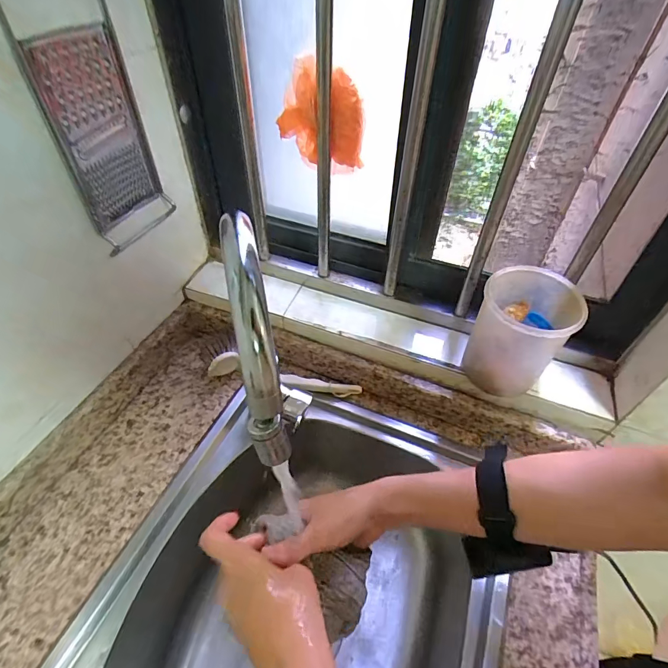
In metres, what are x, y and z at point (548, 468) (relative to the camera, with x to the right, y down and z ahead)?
(0.168, 0.105, 0.311)

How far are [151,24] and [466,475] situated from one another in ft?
1.848

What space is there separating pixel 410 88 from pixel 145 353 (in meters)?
0.460

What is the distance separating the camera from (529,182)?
43.3cm

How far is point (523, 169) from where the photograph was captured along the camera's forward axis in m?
0.425

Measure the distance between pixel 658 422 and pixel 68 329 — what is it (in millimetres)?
670

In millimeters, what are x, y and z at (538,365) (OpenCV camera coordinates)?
(224, 34, 437)

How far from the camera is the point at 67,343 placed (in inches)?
18.09

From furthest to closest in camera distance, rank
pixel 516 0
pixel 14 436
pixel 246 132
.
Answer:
pixel 246 132 > pixel 14 436 > pixel 516 0

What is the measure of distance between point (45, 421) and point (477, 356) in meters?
0.502

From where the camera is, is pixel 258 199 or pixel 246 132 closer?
pixel 246 132

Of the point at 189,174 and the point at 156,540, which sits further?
the point at 189,174

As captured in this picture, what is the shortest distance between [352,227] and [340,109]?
0.617 ft

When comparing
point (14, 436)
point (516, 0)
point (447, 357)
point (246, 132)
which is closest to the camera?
point (516, 0)

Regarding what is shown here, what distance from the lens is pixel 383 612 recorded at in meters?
0.549

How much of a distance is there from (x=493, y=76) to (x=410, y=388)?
41.5 centimetres

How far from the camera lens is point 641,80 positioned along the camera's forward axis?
350 mm

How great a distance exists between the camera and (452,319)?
54.7 cm

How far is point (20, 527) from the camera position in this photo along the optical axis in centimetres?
44.1

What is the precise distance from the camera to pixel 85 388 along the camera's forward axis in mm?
490

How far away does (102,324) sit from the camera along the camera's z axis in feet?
1.602

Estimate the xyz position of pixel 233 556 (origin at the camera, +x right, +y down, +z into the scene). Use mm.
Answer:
(-76, 167, 299)

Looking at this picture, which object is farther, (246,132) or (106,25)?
(246,132)
